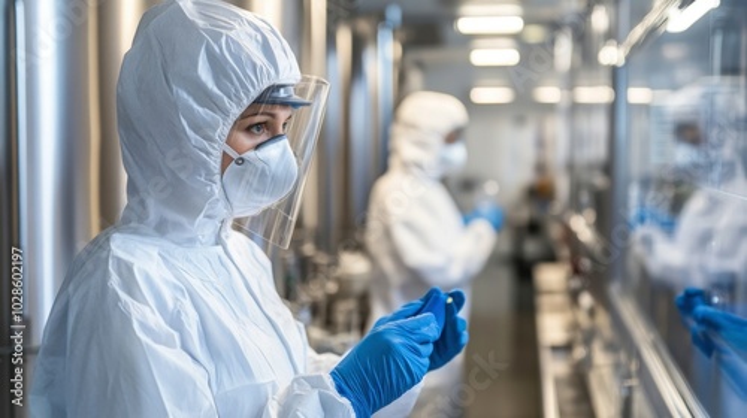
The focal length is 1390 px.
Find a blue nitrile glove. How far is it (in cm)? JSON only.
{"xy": [450, 332], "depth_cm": 210.6}
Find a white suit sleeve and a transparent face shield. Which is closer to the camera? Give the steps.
White suit sleeve: at (442, 248), depth ≈ 386.1 cm
Transparent face shield: at (302, 153), depth ≈ 196.3 cm
Depths: 196.3 < 386.1
Closer to the camera: transparent face shield
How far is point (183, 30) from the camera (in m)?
1.81
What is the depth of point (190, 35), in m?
1.80
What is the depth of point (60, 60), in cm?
221.9
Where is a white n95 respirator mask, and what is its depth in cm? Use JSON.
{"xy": [259, 176], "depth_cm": 184.8}
